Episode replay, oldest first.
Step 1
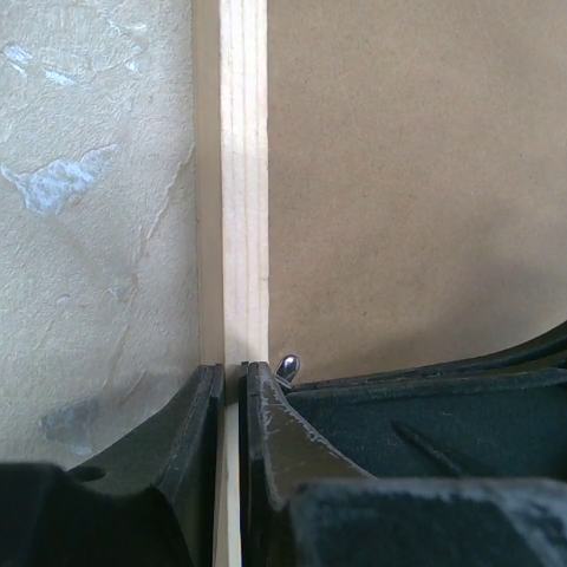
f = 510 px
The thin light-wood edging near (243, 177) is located 5.6 centimetres from the end effector's fingertips.
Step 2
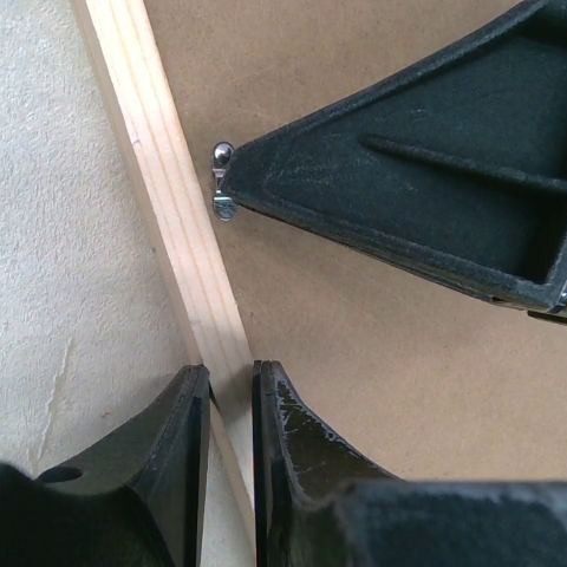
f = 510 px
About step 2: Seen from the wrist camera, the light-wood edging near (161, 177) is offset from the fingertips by 1.9 centimetres left.
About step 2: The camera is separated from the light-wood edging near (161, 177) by 13.7 centimetres.
